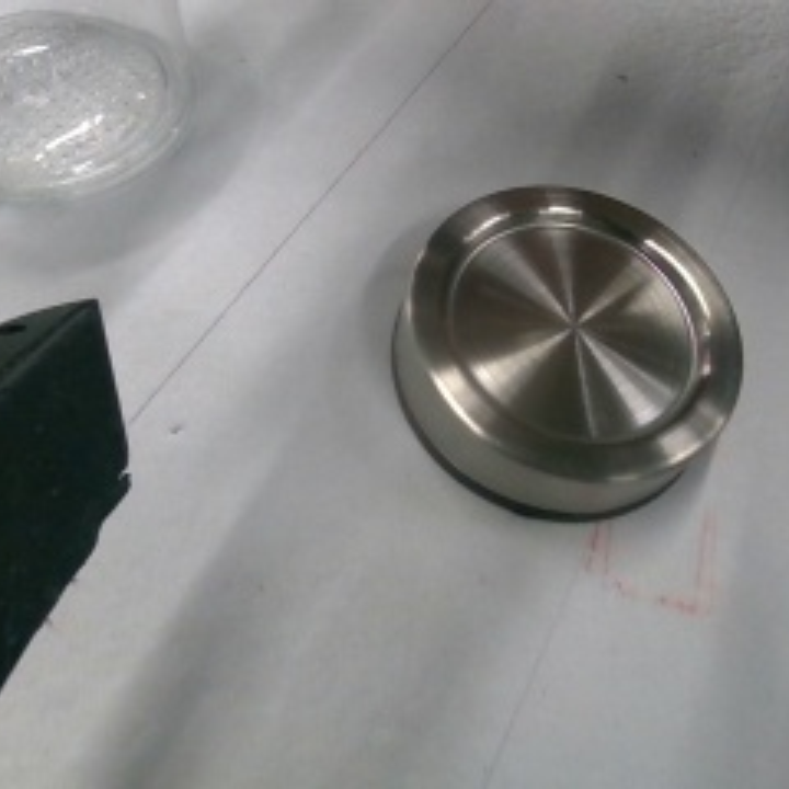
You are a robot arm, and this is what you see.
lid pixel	[567, 346]
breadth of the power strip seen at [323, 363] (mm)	Power strip not visible
